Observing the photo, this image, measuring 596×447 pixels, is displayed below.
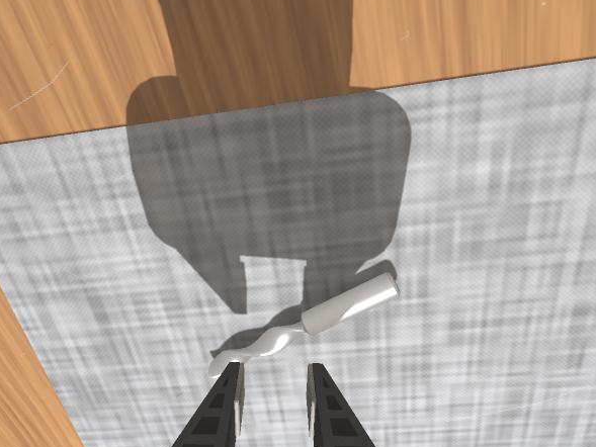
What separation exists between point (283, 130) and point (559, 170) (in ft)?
0.35

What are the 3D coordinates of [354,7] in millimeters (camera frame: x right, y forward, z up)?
(18, 118, 72)

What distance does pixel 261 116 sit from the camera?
0.13 metres

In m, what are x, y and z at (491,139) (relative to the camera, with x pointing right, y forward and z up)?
(0.071, 0.133, 0.031)

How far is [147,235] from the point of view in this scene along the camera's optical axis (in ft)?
0.49

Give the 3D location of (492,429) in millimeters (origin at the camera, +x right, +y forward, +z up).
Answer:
(103, 192, -110)

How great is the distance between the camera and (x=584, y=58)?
124 mm

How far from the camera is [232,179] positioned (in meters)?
0.14

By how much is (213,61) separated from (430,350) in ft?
0.52

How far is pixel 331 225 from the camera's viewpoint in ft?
0.48

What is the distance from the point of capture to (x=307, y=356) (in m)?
0.17

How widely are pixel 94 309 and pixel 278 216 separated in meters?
0.10

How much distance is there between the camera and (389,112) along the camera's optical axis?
0.13m

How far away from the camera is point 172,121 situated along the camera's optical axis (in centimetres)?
13.1

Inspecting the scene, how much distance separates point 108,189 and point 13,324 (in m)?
0.10

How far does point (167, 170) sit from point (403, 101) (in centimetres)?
9.4

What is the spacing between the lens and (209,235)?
0.489ft
